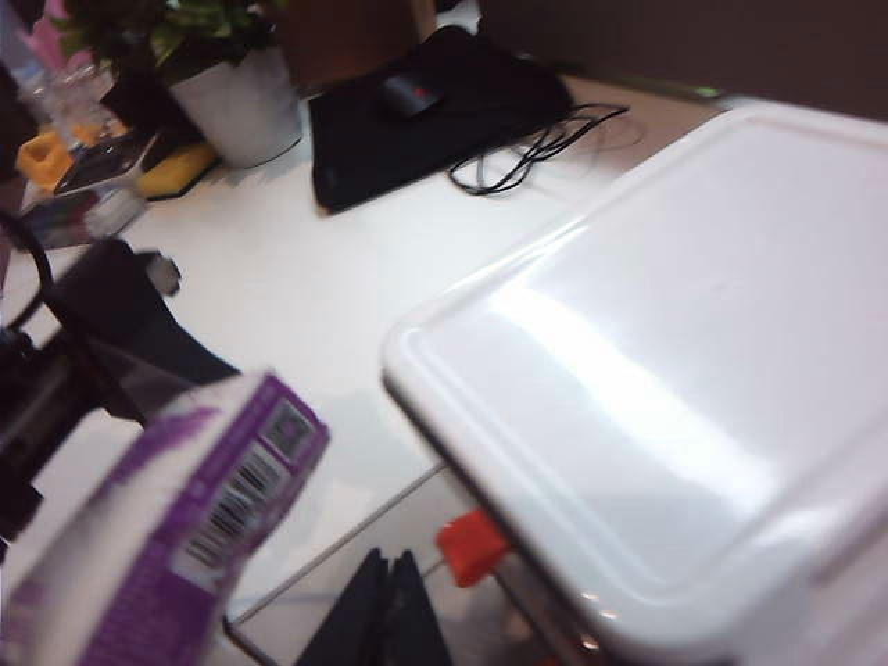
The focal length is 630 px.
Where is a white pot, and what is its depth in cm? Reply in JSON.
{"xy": [244, 104], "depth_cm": 78.7}
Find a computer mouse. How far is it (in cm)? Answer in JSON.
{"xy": [408, 96], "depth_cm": 72.7}
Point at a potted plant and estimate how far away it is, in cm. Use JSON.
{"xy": [211, 49], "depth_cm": 71.8}
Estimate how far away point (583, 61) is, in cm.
68.1
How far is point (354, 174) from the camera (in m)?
0.664
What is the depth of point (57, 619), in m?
0.121
